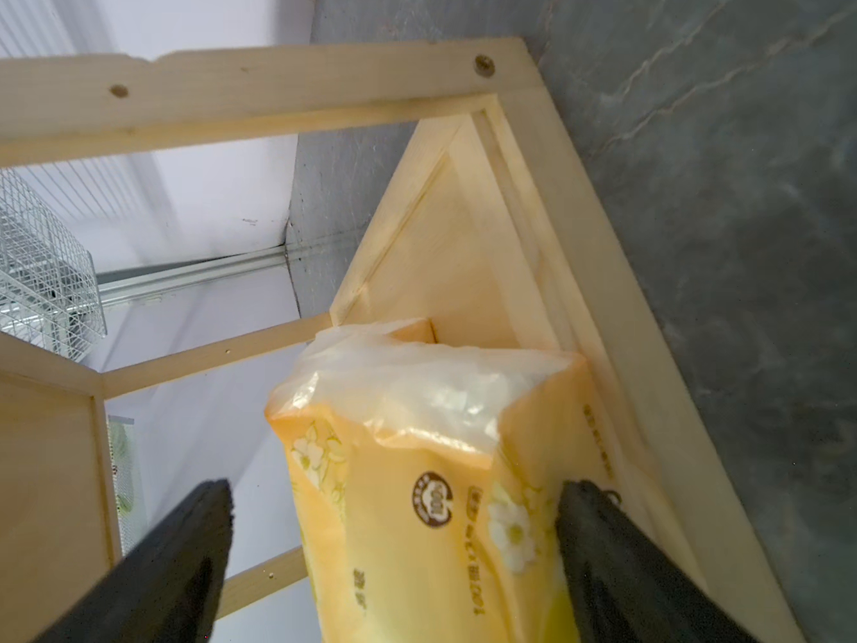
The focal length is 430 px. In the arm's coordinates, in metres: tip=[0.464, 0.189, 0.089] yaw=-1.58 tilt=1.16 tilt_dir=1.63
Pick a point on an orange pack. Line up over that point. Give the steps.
Orange pack: pixel (437, 523)
Where the gripper would land: (437, 491)
Error right in the image: about 0.002 m
Error up in the image: about -0.007 m
Image right, in the arm's axes = (cos(yaw), sin(yaw)) = (cos(-1.58), sin(-1.58)) = (-0.009, -1.000)
Image up, in the arm's axes = (-sin(yaw), cos(yaw)) = (1.000, -0.009)
Move = error right * image right + error up * image up = 0.002 * (-0.009, -1.000) + (-0.007) * (1.000, -0.009) = (-0.007, -0.002) m
New position = tip + move = (0.464, 0.189) + (-0.007, -0.002) = (0.457, 0.187) m
Length of the move = sqrt((-0.007)^2 + (-0.002)^2) = 0.007 m
Lined up to begin with (within 0.02 m)? 0.007 < 0.02, so yes
